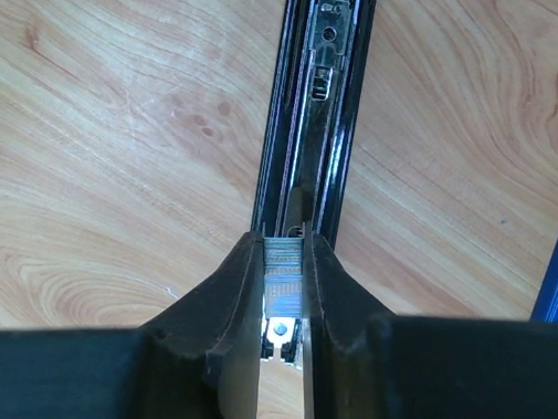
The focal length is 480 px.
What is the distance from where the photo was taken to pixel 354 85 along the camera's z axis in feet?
0.509

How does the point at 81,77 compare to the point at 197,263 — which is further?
the point at 197,263

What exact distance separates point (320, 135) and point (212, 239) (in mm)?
72

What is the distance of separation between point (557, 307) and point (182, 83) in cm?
17.8

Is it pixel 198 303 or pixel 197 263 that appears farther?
pixel 197 263

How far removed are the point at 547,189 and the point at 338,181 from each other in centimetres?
9.1

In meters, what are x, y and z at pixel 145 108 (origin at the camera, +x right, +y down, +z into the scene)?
(-0.053, -0.040, 0.186)

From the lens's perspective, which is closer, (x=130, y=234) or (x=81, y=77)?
(x=81, y=77)

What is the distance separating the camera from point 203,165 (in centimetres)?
19.3

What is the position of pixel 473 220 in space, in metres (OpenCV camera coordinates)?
(0.081, 0.004, 0.196)

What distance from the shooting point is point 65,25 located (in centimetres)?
17.7

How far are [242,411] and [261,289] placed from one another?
4.7cm

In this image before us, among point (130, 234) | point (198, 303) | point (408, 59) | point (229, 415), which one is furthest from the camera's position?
point (130, 234)

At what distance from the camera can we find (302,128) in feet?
0.520

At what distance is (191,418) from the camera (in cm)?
5.4

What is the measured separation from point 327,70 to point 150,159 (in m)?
0.084

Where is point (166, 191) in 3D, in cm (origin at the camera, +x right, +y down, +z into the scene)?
(-4.7, -0.8, 19.7)

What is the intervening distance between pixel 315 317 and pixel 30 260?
17.2 cm

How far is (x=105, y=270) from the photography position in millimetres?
210

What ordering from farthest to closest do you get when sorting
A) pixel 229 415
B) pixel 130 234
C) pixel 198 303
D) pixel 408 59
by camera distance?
pixel 130 234 → pixel 408 59 → pixel 198 303 → pixel 229 415

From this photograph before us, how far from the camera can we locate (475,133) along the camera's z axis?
0.184 metres

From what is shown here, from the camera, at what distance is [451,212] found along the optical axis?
0.641 feet

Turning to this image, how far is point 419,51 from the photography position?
0.175 meters
